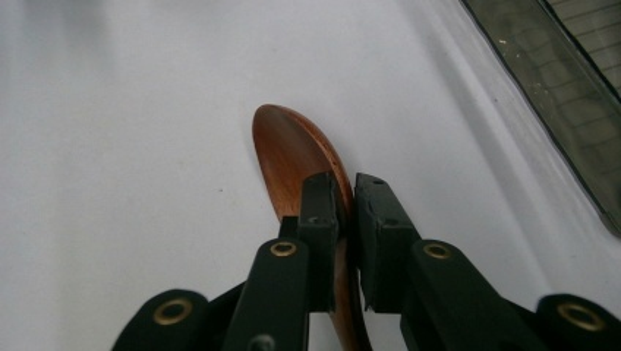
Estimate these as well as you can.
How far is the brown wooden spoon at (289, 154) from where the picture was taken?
11.2 centimeters
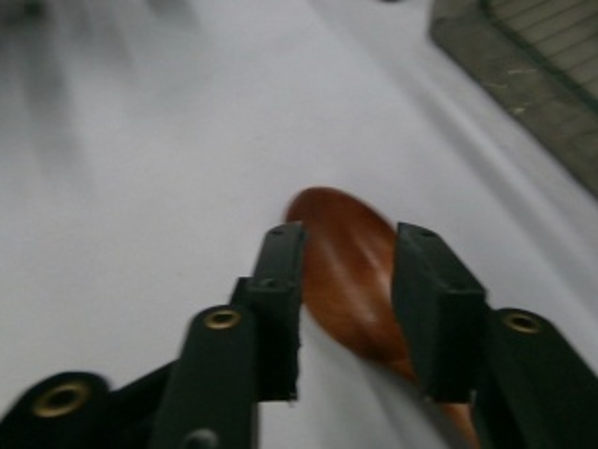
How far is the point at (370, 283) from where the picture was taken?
11.0 centimeters
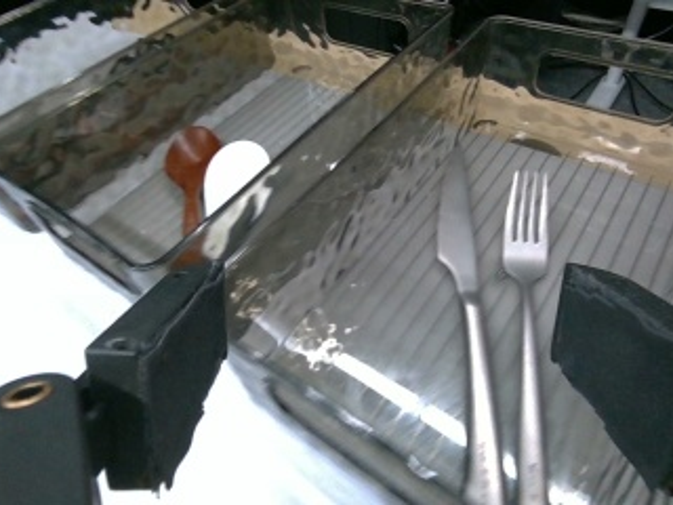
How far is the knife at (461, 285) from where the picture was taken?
24.4 centimeters
